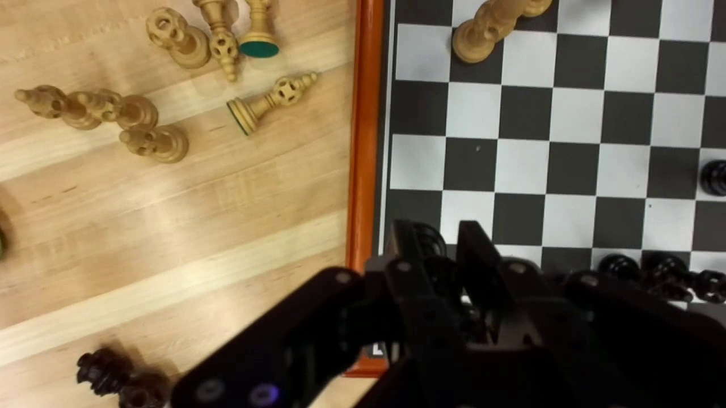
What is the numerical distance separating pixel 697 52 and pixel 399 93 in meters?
0.23

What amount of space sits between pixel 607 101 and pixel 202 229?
0.32 metres

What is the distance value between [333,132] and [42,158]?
0.21 meters

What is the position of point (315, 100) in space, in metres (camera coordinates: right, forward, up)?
(-0.037, 0.317, 0.079)

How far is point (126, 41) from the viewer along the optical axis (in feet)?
1.00

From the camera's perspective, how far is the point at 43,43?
11.87 inches

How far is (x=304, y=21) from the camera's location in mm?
313

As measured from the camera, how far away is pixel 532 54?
0.31m

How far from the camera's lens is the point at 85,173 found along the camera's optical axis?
1.018ft

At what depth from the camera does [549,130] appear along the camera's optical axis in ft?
1.03

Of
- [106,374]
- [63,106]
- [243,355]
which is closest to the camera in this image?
[243,355]

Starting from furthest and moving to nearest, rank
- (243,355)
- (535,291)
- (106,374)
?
1. (106,374)
2. (535,291)
3. (243,355)

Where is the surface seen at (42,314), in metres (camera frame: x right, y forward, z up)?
(-0.244, 0.317, -0.084)

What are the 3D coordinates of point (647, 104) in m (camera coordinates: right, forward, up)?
(0.215, 0.315, 0.075)

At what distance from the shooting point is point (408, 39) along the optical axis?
30.4 cm

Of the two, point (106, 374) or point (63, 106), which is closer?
point (63, 106)

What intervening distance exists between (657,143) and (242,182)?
31.8cm

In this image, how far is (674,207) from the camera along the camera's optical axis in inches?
12.62

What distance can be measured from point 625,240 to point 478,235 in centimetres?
23.2

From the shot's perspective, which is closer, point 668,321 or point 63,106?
point 668,321

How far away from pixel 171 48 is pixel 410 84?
17.1 centimetres

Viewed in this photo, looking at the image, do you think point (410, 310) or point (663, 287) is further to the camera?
point (663, 287)

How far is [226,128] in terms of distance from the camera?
315 mm
